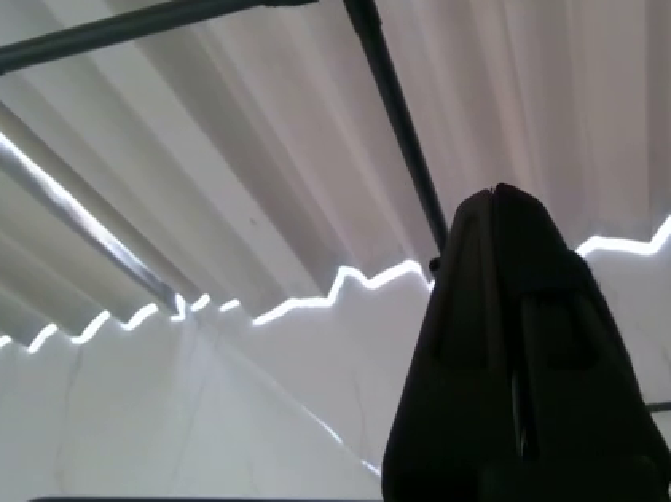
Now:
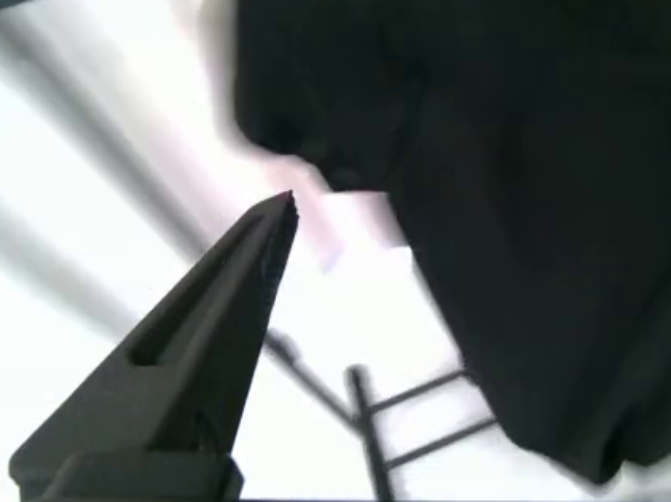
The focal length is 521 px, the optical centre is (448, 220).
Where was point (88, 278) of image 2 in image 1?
[304, 222]
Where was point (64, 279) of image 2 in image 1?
[286, 219]
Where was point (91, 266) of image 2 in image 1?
[309, 213]
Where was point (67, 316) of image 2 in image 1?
[280, 252]
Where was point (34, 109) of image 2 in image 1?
[307, 64]
